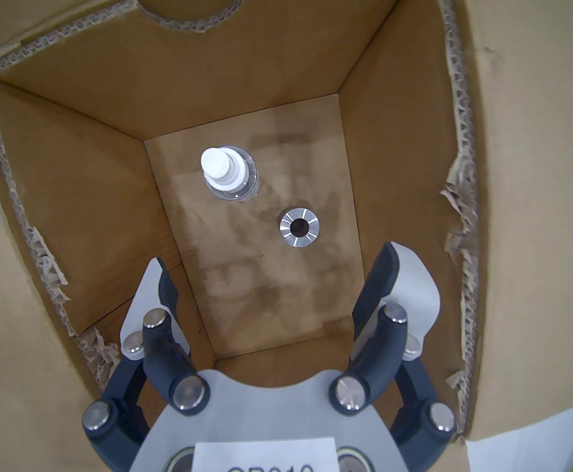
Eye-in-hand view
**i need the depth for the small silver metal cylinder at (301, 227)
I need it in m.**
roughly 0.221 m

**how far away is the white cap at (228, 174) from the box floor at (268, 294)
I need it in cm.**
roughly 19.5 cm

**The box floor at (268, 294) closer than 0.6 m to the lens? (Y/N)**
Y

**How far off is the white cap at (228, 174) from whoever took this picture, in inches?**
roughly 4.7 in

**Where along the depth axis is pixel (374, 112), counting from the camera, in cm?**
roughly 16.8 cm

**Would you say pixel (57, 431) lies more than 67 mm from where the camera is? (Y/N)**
Y

